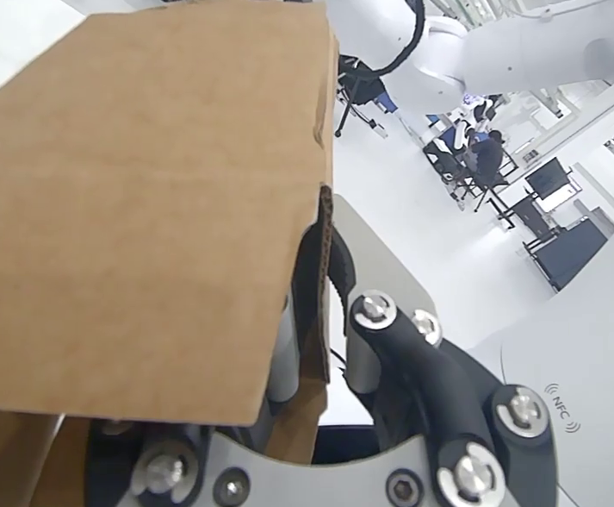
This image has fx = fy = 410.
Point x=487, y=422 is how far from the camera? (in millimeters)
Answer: approx. 77 mm
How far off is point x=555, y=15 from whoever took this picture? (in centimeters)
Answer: approx. 37.2 cm
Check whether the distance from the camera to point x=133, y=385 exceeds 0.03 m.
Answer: yep
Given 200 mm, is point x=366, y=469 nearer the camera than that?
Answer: yep
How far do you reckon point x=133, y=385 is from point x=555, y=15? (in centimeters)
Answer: approx. 48.6 cm
